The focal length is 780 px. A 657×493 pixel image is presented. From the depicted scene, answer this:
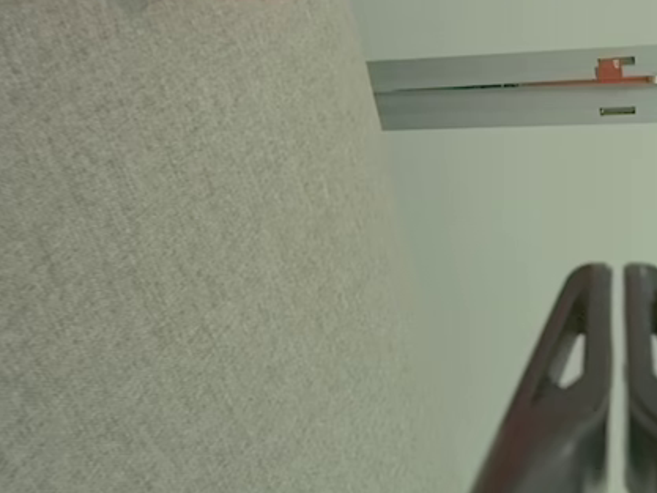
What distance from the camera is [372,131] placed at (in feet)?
1.40

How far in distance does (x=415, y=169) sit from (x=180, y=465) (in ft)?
1.97

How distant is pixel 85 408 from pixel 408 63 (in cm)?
59.7

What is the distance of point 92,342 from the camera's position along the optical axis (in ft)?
0.75

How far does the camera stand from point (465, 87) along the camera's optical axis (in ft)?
2.48

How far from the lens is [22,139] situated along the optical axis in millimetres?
211

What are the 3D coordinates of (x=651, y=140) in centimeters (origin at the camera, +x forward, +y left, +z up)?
(71.0, -31.2, 10.8)

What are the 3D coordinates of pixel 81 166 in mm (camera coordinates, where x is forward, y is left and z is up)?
(226, 60, 21)

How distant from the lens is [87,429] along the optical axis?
0.23m

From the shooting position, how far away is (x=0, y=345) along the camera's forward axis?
20.5 cm

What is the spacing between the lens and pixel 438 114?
0.78 metres

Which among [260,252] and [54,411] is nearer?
[54,411]

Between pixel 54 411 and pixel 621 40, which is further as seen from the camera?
pixel 621 40

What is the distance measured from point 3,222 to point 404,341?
272 mm

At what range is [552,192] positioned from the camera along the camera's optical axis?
0.78 meters

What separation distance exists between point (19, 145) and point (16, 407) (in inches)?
2.39

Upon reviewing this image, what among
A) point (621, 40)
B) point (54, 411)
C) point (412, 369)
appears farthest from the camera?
point (621, 40)

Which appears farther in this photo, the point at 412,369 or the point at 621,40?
the point at 621,40

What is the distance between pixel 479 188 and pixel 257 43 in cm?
52.9

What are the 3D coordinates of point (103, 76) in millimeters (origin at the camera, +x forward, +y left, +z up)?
(235, 57, 46)

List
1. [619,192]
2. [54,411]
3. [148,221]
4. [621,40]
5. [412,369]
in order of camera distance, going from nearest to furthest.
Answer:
1. [54,411]
2. [148,221]
3. [412,369]
4. [621,40]
5. [619,192]

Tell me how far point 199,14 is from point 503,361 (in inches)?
28.16

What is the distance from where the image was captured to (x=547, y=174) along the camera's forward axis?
76.9cm
